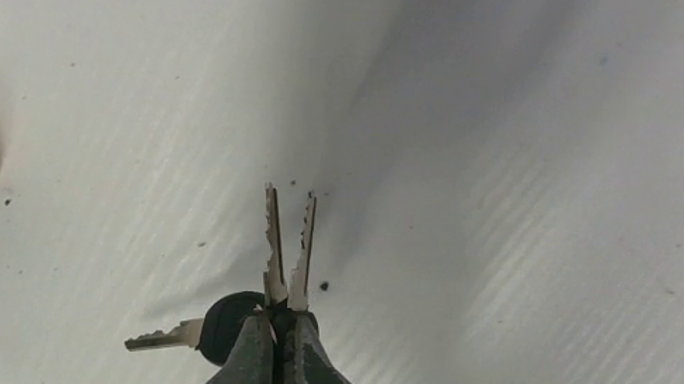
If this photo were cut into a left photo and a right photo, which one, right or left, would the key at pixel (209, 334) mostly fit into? Left
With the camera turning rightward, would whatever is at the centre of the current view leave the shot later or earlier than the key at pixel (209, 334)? Later
